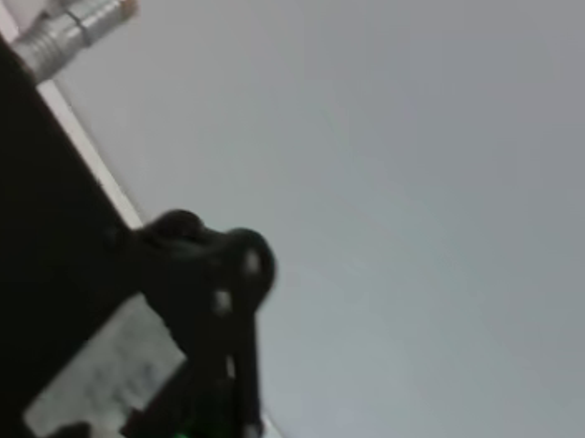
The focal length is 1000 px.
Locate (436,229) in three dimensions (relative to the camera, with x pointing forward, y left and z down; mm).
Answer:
(460, -64, 5)

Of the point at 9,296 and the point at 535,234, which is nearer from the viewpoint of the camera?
the point at 9,296

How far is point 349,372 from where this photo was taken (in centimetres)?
47.7

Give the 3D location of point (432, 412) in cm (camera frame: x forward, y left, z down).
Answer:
(45.3, -6.3, 8.7)

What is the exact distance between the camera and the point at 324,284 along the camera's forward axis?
0.489 meters

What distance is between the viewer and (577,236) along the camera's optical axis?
0.424m

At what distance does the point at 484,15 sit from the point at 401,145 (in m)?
0.067

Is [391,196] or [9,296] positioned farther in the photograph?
[391,196]

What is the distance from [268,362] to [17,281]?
0.348 metres

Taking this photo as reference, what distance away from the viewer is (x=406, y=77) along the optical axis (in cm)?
47.7

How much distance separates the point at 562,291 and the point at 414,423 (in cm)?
9.0

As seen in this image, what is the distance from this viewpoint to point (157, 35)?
569mm

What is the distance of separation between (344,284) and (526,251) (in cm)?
8.9

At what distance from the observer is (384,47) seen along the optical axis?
1.596ft

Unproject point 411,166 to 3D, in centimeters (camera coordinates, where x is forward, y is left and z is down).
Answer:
(47.0, -5.4, -2.4)

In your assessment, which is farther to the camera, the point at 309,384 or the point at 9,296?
the point at 309,384

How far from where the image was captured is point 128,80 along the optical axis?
576 mm

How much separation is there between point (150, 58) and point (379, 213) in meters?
0.176

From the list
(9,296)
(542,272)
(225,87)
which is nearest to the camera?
(9,296)

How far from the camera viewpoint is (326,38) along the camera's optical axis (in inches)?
19.92

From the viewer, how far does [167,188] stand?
0.551 meters

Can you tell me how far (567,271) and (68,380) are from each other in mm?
294

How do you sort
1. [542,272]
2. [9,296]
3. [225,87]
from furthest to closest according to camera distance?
[225,87]
[542,272]
[9,296]
